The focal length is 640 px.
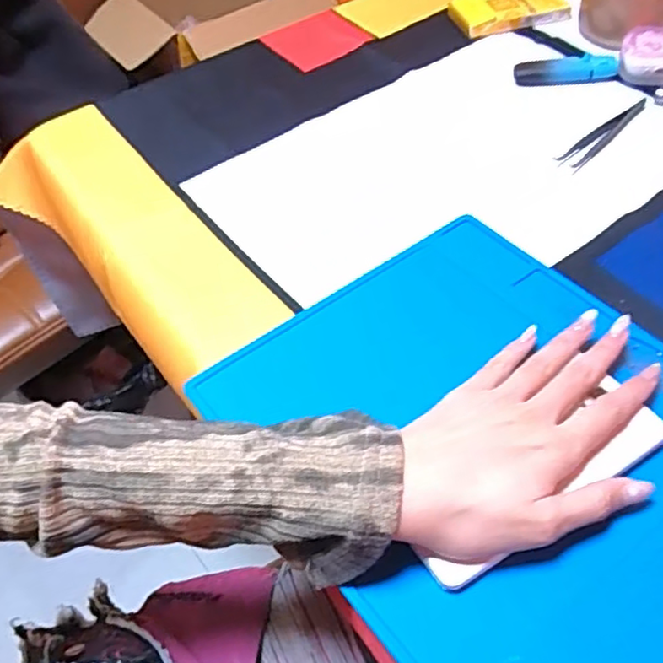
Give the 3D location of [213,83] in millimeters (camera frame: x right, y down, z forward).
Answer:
(-107, -224, 603)

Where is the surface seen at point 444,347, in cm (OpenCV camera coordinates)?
(7.2, 1.0, 40.5)

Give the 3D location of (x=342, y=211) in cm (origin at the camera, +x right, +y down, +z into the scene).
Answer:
(1.3, -14.3, 78.3)

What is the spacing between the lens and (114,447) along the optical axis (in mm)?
291

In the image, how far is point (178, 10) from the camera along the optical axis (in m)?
1.29

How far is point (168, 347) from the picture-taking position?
18.98 inches

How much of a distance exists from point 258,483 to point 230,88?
43.4cm

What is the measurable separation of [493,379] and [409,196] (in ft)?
1.58

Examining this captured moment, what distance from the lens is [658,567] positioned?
282mm

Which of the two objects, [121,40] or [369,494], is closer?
[369,494]

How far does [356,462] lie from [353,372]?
0.14 m

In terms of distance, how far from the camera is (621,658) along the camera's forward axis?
259mm

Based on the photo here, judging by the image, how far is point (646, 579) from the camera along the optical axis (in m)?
0.28

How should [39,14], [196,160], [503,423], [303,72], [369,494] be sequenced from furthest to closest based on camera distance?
[39,14] → [303,72] → [196,160] → [503,423] → [369,494]

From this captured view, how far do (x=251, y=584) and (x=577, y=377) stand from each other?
0.29 meters

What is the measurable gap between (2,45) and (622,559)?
1119 mm

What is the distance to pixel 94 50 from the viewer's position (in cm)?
107.3

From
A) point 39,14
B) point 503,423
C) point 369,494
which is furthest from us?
point 39,14

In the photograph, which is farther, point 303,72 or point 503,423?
point 303,72

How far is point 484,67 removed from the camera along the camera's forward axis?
2.244 feet

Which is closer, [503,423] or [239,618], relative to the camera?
[503,423]

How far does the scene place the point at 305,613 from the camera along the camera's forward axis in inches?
17.10

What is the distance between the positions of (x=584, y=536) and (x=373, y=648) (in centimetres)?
11.9
